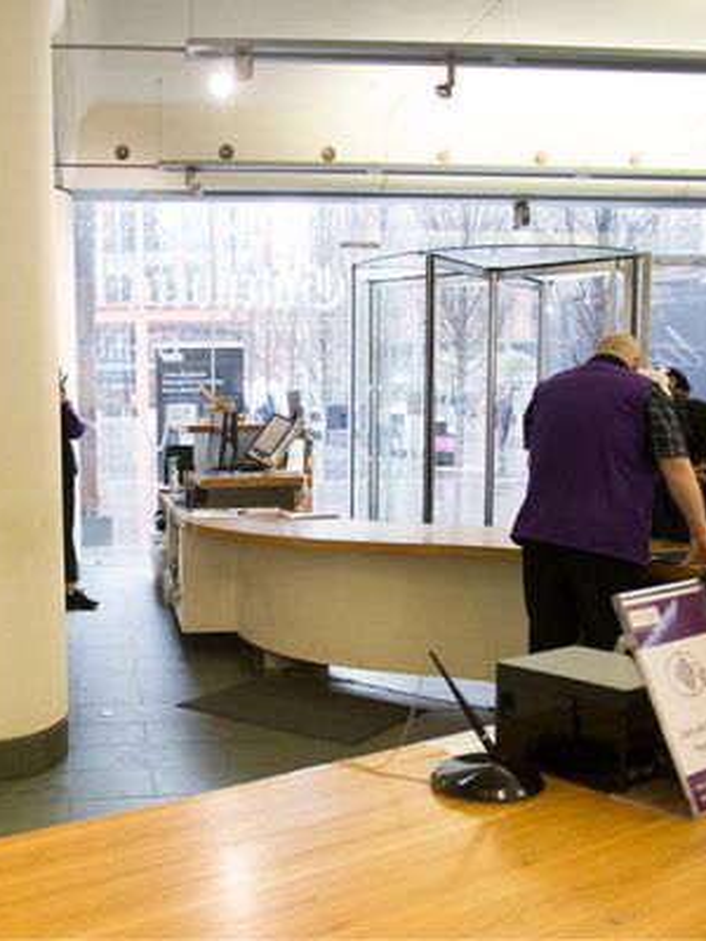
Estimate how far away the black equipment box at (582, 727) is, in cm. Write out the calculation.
Endpoints: (493, 734), (661, 734)
Actual size ~ 27.6 cm
Size in the image = 661 - 493 = 168 px
Focal length ~ 930 px
Distance = focal length * actual size / size in the image = 930 * 27.6 / 168 = 152.8 cm
